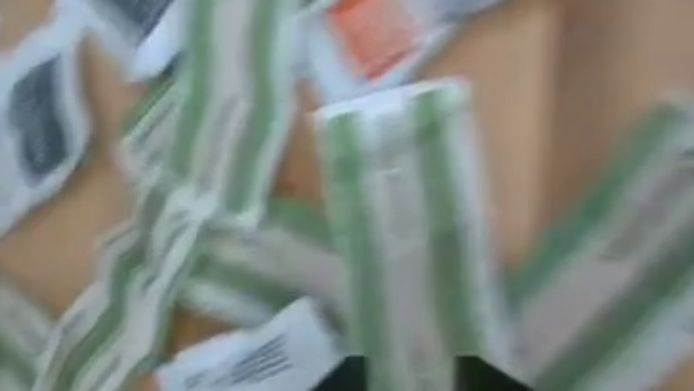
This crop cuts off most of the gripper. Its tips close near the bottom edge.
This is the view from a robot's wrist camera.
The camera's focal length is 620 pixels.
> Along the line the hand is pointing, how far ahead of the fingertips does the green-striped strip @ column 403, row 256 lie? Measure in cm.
~3.5 cm
